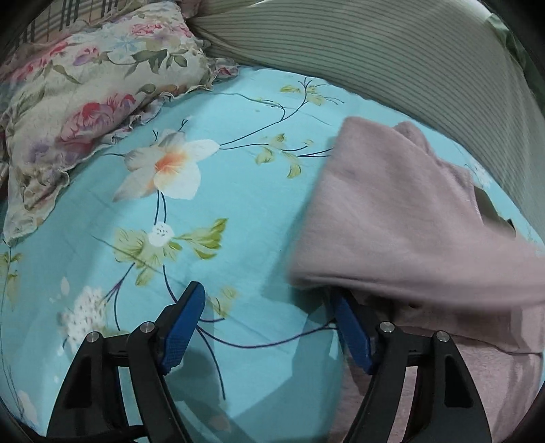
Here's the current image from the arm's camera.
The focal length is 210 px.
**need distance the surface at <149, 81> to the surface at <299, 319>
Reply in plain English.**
0.317 meters

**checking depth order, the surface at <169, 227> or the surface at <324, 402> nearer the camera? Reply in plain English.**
I'd say the surface at <324, 402>.

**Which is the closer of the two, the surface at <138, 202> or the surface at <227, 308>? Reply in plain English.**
the surface at <227, 308>

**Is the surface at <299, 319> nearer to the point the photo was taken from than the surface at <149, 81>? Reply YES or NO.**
YES

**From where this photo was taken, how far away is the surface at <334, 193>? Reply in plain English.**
Depth: 0.118 meters.

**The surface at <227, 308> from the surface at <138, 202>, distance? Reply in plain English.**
Just about 0.112 meters.

